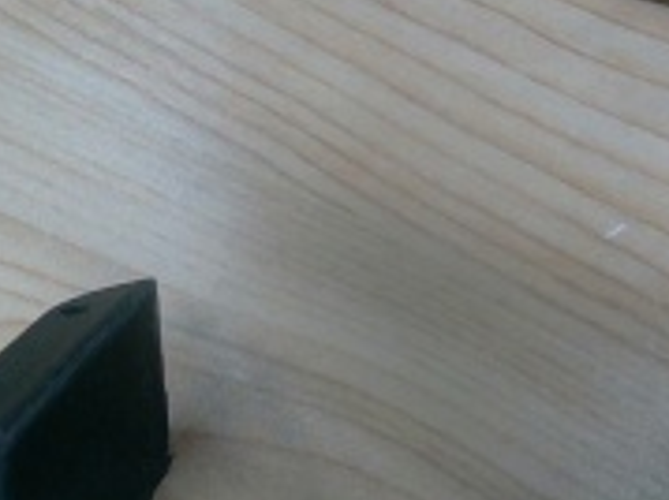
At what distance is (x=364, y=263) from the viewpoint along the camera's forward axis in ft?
0.38

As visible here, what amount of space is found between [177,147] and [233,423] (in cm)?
4.6

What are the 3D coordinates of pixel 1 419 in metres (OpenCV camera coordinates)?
(-0.025, 0.013, 0.063)

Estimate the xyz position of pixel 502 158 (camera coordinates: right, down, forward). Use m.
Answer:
(0.026, -0.014, 0.123)

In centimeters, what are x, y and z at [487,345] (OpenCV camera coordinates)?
(2.1, 1.3, 10.7)

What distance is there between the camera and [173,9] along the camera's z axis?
0.14 m

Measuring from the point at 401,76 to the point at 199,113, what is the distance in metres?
0.03

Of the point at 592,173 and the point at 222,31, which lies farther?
the point at 222,31

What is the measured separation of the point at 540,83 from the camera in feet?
0.43

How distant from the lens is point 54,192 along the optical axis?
0.12 metres

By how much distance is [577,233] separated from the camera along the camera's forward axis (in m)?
0.12

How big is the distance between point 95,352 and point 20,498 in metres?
0.02

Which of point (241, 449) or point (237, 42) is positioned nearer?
point (241, 449)

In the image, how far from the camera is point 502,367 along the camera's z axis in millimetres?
105

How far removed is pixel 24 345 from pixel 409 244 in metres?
0.06

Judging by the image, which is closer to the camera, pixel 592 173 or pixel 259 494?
pixel 259 494

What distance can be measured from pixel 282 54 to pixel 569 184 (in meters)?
0.05

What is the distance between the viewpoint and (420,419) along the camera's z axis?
0.336 ft

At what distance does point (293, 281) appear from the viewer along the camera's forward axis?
0.376 feet

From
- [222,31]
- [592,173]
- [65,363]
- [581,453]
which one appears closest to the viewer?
[65,363]

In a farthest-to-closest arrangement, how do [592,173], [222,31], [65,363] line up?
[222,31] → [592,173] → [65,363]

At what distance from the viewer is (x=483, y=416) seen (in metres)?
0.10
